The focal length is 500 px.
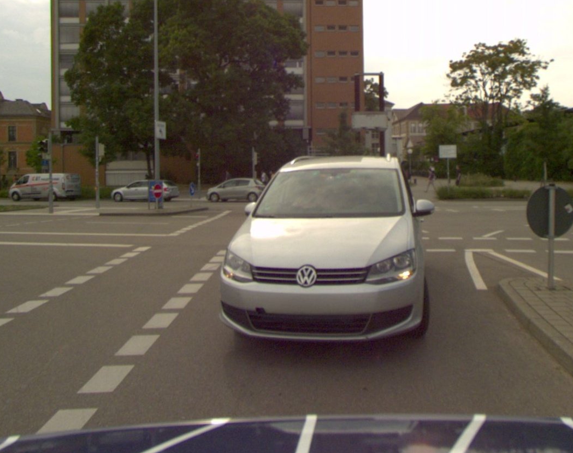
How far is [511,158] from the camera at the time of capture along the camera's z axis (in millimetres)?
51075

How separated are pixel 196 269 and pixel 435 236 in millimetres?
6218

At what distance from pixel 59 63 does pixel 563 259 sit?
238 ft

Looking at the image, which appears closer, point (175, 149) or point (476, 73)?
point (175, 149)

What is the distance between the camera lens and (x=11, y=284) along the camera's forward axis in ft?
26.4

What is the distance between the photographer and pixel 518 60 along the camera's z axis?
187 feet

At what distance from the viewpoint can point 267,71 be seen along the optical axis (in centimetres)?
4361

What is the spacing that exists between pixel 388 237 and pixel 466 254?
5.42 meters

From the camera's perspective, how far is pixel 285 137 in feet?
166

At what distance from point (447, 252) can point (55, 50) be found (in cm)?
7163

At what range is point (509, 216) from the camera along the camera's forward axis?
18092 mm

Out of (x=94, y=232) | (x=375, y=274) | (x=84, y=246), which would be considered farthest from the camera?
(x=94, y=232)

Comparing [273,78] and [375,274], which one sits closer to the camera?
[375,274]

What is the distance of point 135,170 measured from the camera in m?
57.2

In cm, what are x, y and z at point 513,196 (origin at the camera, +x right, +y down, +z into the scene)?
(1366, -180, 2902)

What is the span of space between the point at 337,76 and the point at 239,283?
222 feet

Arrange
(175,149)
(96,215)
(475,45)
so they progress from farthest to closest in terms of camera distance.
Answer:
(475,45)
(175,149)
(96,215)

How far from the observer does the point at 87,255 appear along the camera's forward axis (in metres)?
10.4

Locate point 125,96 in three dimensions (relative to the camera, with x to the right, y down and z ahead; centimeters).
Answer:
(-1292, -1057, 4019)

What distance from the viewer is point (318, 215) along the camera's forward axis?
6.03m

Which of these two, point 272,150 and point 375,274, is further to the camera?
point 272,150

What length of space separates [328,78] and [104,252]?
202 ft

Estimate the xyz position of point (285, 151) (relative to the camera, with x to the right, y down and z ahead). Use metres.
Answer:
(0.07, -7.54, 49.15)
